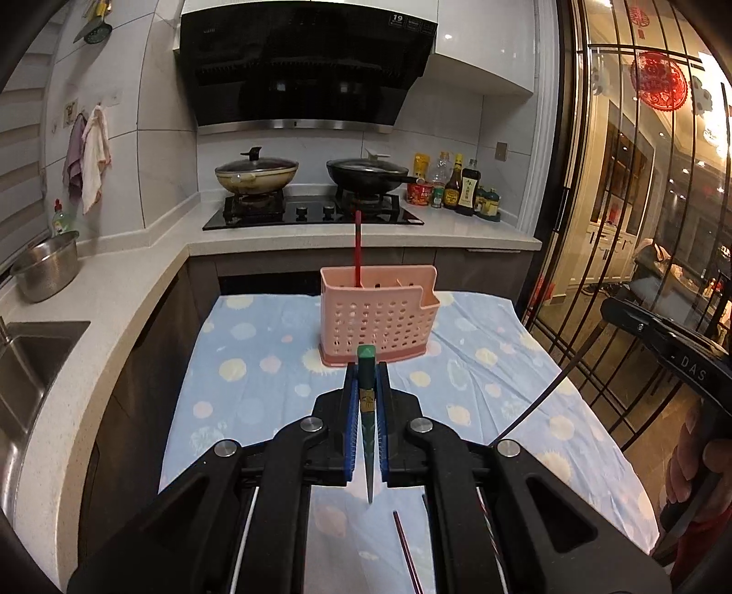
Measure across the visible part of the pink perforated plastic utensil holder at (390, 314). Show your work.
Real span ≈ 18.3 cm
Edges: (320, 317), (436, 313)
Span in pixels = √((436 − 320)² + (317 − 313)²) = 116 px
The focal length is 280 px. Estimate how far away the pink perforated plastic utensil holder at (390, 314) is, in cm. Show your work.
Depth = focal length × real span ÷ span in pixels = 280 × 18.3 ÷ 116 = 44.2 cm
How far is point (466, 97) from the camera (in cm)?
117.1
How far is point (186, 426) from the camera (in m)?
0.296
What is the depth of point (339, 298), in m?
0.378
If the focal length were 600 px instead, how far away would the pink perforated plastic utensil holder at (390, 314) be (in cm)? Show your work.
Depth = focal length × real span ÷ span in pixels = 600 × 18.3 ÷ 116 = 94.7 cm
